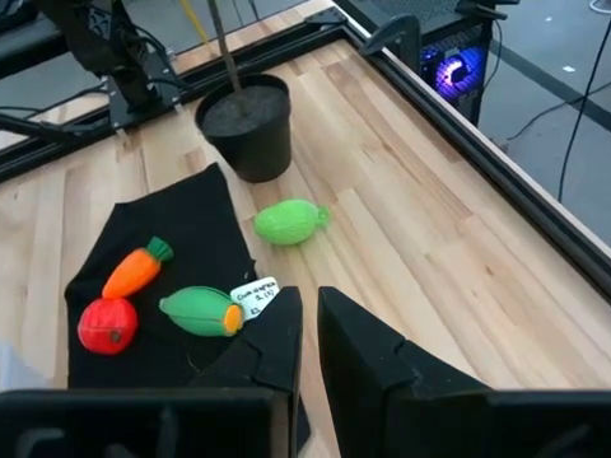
What's the length of the vector from the white tag located at column 255, row 295 to the carrot located at column 135, row 269 (m)? 0.143
How far off is the point at column 255, row 331 from the red fruit located at column 108, row 323 (m)? 0.386
Tell me how far into the scene the carrot located at column 135, row 269 sits, measured from the camera. Answer in m. 0.455
I wonder if the point at column 131, row 260 is further away from the camera than the point at column 477, row 349. Reply YES or NO. YES.
Which of these is closer to the viewer: the point at column 94, row 271 or the red fruit located at column 108, row 323? red fruit located at column 108, row 323
